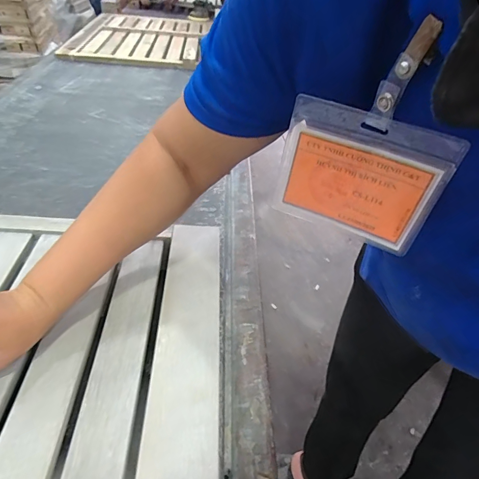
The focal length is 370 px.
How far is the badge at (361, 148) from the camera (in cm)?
22.6
